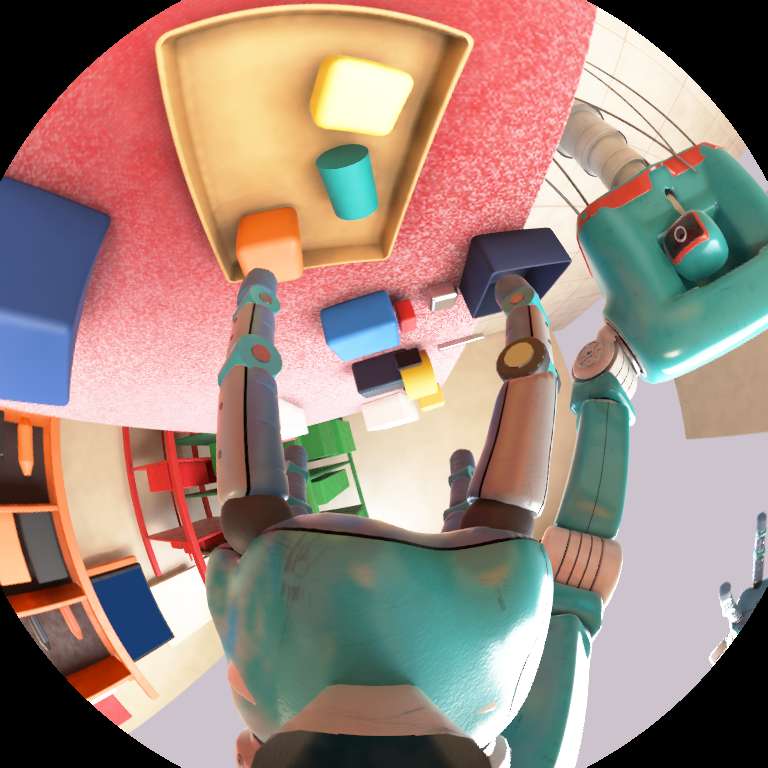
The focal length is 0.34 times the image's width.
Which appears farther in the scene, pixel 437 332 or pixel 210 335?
pixel 437 332

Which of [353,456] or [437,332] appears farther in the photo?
[353,456]

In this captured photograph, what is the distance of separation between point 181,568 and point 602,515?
3.437 meters

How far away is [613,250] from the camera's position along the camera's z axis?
0.235m

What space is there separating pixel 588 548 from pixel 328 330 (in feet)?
1.265

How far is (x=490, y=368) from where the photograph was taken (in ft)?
11.017

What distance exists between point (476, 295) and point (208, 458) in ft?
7.925

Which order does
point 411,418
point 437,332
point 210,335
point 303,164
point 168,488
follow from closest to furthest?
point 303,164, point 210,335, point 437,332, point 411,418, point 168,488

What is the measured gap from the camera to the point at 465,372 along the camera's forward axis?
3.389m

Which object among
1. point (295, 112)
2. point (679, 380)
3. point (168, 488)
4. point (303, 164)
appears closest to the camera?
point (295, 112)

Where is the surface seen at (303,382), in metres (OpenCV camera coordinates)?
(-0.210, -0.004, 0.660)

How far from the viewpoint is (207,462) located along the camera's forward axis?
205.0 cm

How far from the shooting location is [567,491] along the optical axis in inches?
8.26

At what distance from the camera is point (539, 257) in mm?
252

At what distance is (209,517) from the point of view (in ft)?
7.604

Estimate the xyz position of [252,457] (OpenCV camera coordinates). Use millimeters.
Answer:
(-26, 15, 46)

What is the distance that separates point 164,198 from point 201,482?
241.2cm

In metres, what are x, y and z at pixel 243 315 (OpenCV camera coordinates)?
(-0.043, -0.021, 0.071)

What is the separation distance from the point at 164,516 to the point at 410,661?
130.26 inches

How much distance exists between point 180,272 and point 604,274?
0.537 meters

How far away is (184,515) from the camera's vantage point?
135.1cm

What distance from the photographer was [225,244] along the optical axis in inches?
7.06

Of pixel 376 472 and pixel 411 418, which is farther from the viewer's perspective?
pixel 376 472
